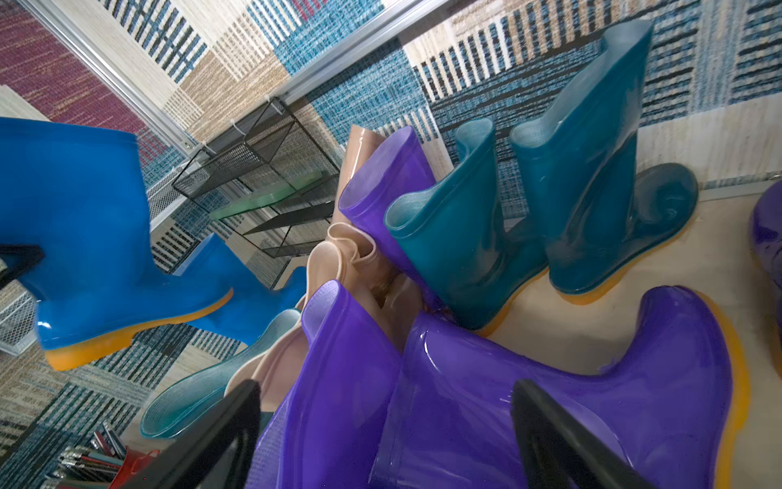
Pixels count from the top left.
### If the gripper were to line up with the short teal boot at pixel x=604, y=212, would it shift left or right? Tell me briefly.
Right.

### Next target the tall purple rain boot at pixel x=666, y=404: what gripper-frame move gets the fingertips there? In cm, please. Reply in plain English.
To get to the tall purple rain boot at pixel x=666, y=404: 23.3 cm to the right, 12.8 cm down and 8.8 cm forward.

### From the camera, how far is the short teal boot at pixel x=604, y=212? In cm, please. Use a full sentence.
The short teal boot at pixel x=604, y=212 sits about 31.6 cm away.

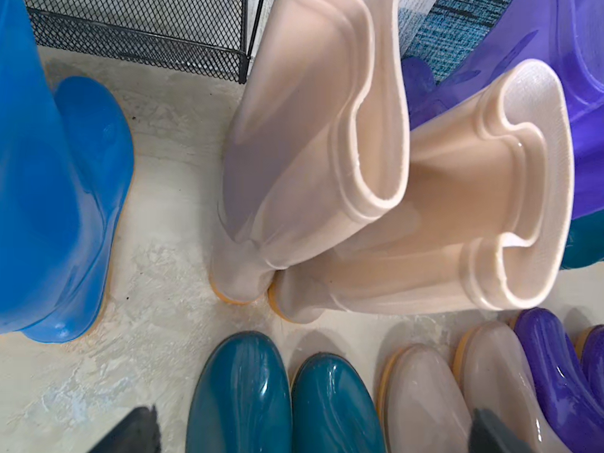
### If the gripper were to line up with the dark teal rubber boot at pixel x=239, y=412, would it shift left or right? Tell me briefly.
Left.

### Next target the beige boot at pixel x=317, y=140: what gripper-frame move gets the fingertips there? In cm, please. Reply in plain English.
To get to the beige boot at pixel x=317, y=140: 0.1 cm to the right, 3.8 cm up and 11.2 cm forward.

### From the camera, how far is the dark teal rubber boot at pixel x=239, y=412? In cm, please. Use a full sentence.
The dark teal rubber boot at pixel x=239, y=412 sits about 28.5 cm away.

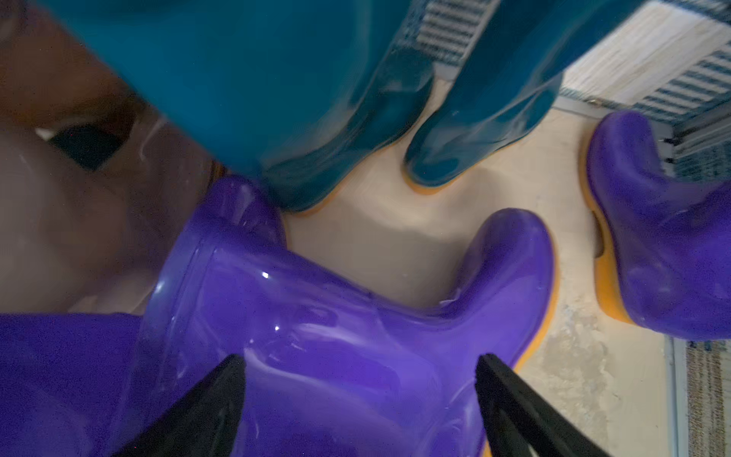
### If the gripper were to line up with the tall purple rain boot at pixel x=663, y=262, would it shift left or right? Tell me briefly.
Right.

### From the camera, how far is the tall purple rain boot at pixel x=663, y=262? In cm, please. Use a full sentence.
The tall purple rain boot at pixel x=663, y=262 sits about 23.8 cm away.

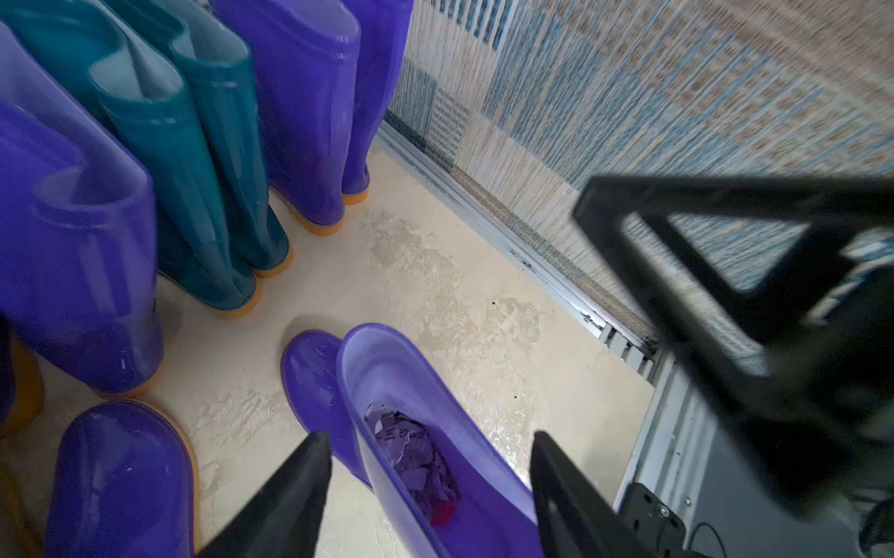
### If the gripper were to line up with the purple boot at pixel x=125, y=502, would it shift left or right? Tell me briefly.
Left.

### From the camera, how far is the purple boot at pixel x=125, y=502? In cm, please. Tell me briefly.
The purple boot at pixel x=125, y=502 sits about 25.0 cm away.

